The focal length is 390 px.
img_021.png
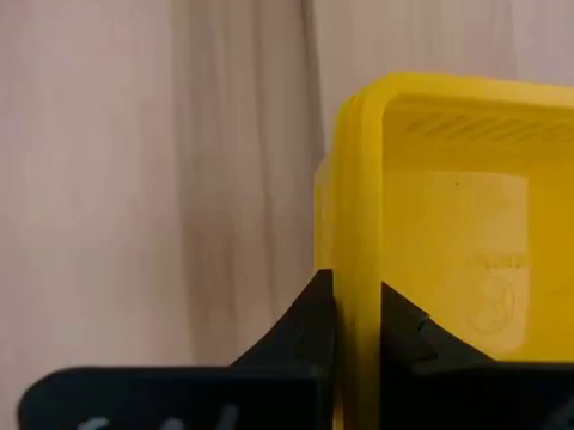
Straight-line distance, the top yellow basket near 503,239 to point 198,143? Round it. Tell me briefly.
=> I'd say 17 cm.
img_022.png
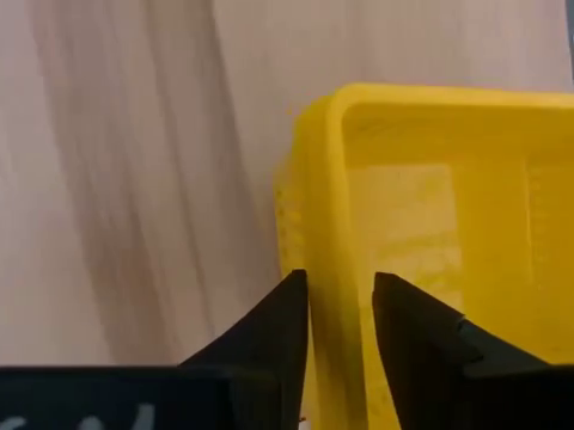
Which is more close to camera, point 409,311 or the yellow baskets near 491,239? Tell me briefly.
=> The nearer one is point 409,311.
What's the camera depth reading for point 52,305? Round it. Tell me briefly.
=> About 18 cm from the camera.
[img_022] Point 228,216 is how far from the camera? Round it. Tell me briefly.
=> It's 21 cm away.
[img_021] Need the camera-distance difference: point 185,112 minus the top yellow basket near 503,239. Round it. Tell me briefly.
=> Point 185,112 sits 8 cm further back.
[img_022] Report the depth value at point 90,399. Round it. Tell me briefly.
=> 4 cm or so.
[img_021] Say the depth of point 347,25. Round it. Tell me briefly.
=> 21 cm or so.
